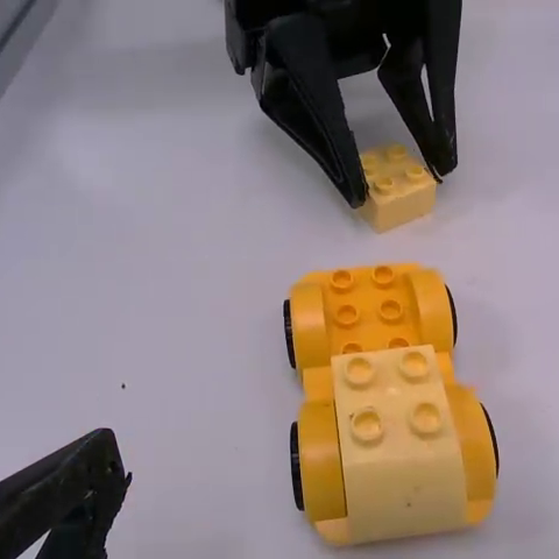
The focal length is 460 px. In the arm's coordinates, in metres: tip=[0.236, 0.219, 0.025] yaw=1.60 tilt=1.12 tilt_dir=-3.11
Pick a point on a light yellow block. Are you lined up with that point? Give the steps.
Light yellow block: at (404, 454)
Going straight down, the gripper lands at: (346, 490)
Error right in the picture ≈ 0.015 m
Error up in the picture ≈ 0.009 m
Picture right, in the arm's axes = (cos(yaw), sin(yaw)) = (cos(1.60), sin(1.60)) = (-0.029, 1.000)
Picture up, in the arm's axes = (-sin(yaw), cos(yaw)) = (-1.000, -0.029)
Move = error right × picture right + error up × picture up = 0.015 × (-0.029, 1.000) + 0.009 × (-1.000, -0.029) = (-0.009, 0.015) m
Target = tip + move = (0.236, 0.219) + (-0.009, 0.015) = (0.227, 0.234) m
Distance to move = √((-0.009)² + 0.015²) = 0.017 m
Lined up (within 0.02 m)? 0.017 < 0.02, so yes
